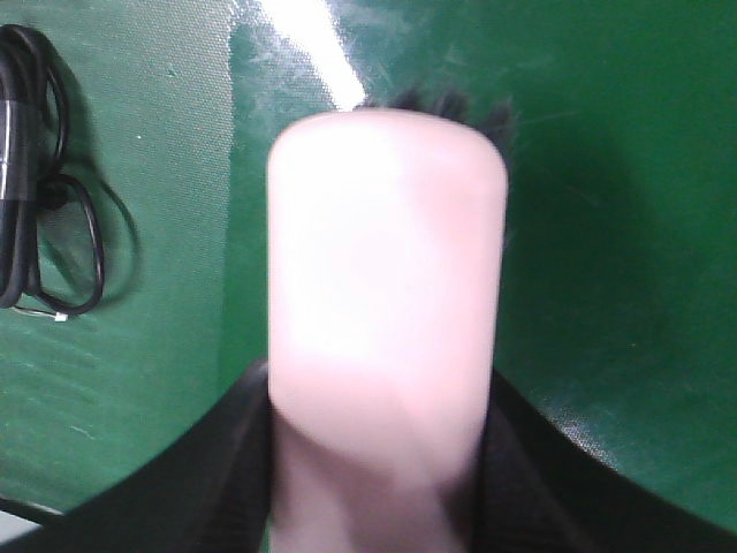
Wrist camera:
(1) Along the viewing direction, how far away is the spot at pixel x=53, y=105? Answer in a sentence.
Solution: That's 22.6 centimeters.
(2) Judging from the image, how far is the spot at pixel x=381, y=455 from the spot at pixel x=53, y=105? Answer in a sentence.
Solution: It's about 20.1 centimeters.
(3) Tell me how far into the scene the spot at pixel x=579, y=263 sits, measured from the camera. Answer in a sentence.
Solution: I'd estimate 20.6 centimeters.
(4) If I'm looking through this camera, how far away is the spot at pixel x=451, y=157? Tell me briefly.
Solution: Estimated at 9.4 centimeters.
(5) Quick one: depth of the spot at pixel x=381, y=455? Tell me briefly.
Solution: Roughly 10.2 centimeters from the viewpoint.
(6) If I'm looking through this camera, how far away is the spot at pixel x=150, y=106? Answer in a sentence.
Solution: I'd estimate 22.3 centimeters.
